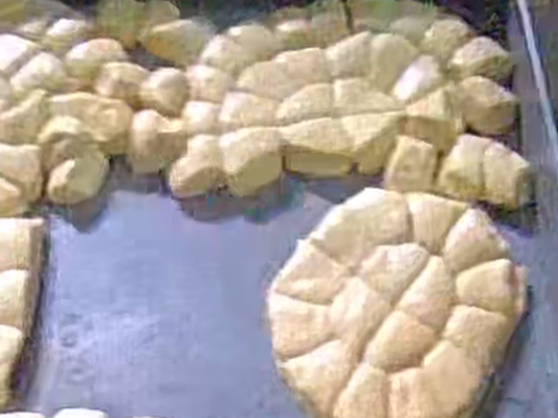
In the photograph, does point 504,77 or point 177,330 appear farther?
point 504,77

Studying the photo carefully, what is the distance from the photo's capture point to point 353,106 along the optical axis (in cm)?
67.8

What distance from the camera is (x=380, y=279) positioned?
619mm

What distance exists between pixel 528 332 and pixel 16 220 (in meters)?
0.340

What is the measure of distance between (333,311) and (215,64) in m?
0.203

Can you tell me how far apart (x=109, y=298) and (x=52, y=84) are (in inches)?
6.22

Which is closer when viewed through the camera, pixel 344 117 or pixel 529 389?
pixel 529 389

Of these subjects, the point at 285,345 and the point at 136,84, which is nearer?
the point at 285,345

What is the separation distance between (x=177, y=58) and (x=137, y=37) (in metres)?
0.040

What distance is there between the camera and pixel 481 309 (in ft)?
2.007

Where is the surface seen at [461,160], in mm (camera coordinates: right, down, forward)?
(123, -33, 662)

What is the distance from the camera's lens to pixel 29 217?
0.642m

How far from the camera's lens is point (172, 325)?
0.629 metres

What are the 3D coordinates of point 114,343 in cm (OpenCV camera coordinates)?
(-10.6, 8.7, 61.9)

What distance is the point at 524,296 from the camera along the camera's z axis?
0.623 meters

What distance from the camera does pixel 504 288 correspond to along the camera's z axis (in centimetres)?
62.0

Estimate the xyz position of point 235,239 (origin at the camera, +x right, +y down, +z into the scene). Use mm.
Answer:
(-30, 21, 655)

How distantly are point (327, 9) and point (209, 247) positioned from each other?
0.662ft

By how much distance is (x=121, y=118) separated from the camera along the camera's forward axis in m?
0.664

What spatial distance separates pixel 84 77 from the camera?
67.1 centimetres

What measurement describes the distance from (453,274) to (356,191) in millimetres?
89
